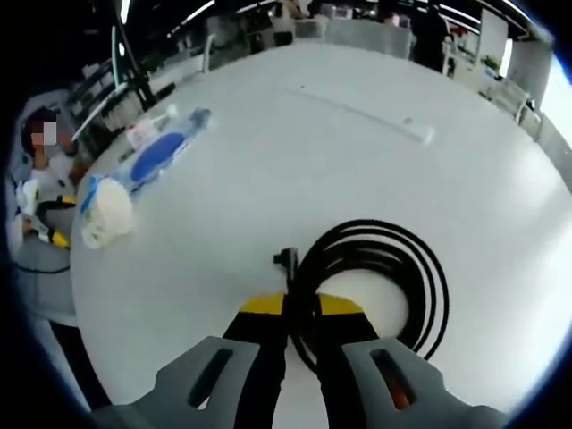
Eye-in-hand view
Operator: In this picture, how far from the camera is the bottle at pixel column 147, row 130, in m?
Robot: 0.255 m
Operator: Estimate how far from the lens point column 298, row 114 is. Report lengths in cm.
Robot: 24.9 cm
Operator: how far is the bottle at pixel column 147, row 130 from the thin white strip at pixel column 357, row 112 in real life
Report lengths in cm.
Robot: 37.4 cm
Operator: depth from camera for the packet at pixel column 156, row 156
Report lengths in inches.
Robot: 9.0 in
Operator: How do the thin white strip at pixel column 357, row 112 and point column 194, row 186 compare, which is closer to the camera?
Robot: point column 194, row 186
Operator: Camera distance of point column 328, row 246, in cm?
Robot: 13.4 cm
